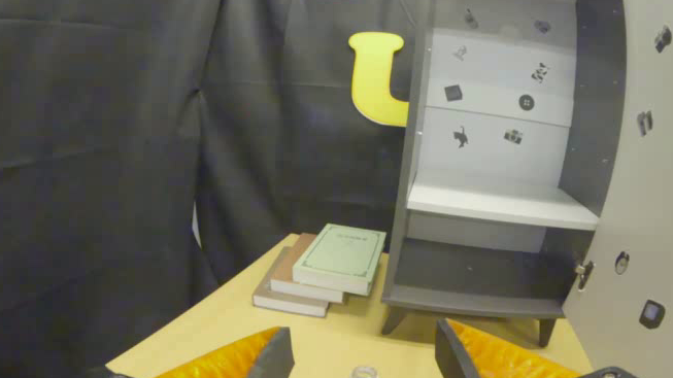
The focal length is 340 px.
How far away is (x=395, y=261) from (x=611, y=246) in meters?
0.379

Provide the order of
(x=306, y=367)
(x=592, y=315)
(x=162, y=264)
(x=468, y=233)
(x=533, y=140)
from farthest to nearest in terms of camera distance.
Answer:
(x=162, y=264)
(x=468, y=233)
(x=533, y=140)
(x=306, y=367)
(x=592, y=315)

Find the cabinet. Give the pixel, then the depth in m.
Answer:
(495, 202), 0.548 m

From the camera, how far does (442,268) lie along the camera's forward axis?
2.239ft

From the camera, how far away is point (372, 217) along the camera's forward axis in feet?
3.397

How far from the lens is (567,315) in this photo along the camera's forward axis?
46.4 centimetres

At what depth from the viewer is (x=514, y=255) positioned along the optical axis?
2.381 ft

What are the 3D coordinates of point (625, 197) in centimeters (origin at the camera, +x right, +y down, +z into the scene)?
(43.8, 2.6, 35.9)

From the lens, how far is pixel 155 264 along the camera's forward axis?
0.953 meters

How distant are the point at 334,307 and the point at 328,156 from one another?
516 millimetres

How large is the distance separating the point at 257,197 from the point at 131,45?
0.707 m

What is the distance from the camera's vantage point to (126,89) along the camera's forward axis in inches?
30.78

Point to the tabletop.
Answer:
(417, 367)

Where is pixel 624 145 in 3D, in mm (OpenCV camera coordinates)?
(461, -69, 375)

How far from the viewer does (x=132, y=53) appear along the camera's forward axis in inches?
30.04

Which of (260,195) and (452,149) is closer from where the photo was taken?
(452,149)

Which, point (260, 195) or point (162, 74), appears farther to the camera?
point (260, 195)

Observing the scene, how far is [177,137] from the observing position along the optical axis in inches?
38.44

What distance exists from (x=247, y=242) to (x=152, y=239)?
13.57 inches
